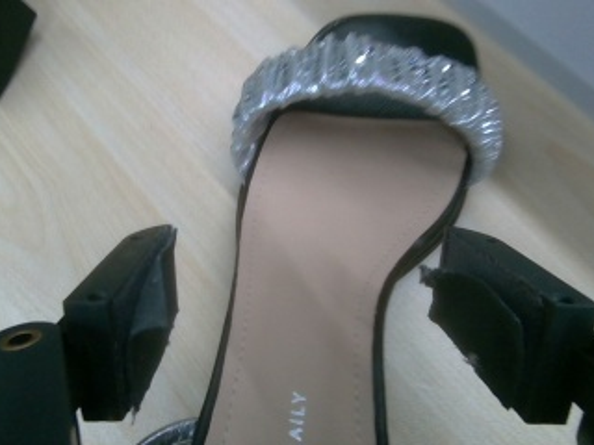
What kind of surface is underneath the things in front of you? A light wood-grain surface
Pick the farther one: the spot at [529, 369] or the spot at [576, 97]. The spot at [576, 97].
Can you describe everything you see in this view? A slip-on sandal with a beige insole, dark edging and a shiny, gathered silver strap lies on a pale wood-grain surface. My two dark gripper fingers are on either side of it, and a bit of something silvery shows at the bottom edge. There is also a dark object in the top left corner and a greyish area at the top right.
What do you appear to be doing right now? Reaching to grasp footwear
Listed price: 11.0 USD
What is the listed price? The listed price is 11.0 USD.
